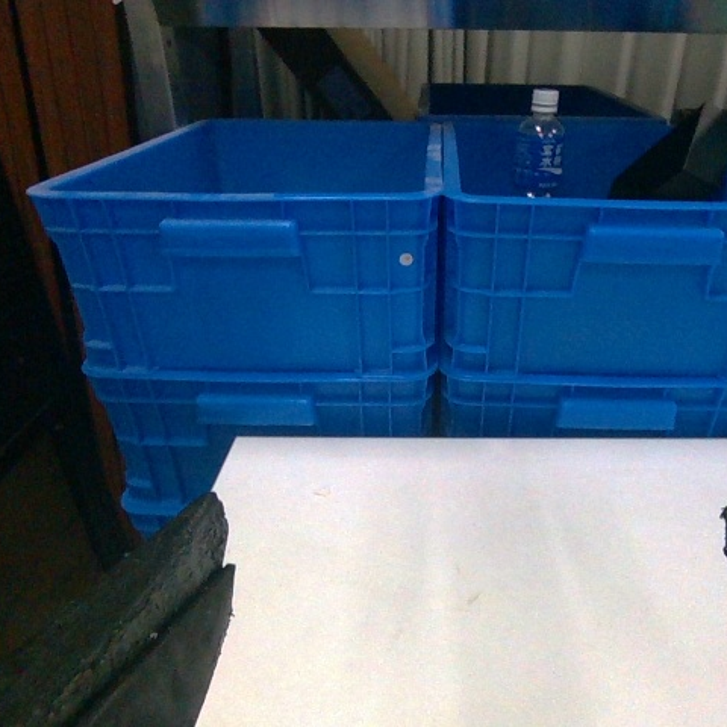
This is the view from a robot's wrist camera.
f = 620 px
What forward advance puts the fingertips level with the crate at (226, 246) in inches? About 14.5 in.
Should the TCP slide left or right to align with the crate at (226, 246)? Left.
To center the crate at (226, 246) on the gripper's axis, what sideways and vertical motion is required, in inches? 6.3 in to the left; 3.0 in down.
